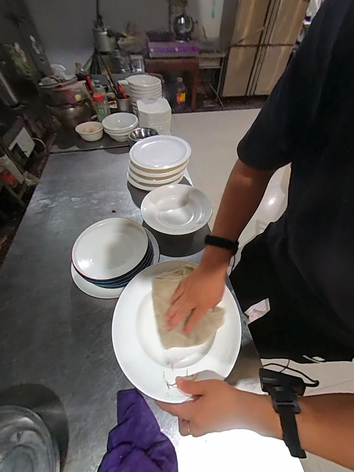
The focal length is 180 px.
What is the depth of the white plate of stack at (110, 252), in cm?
57.7
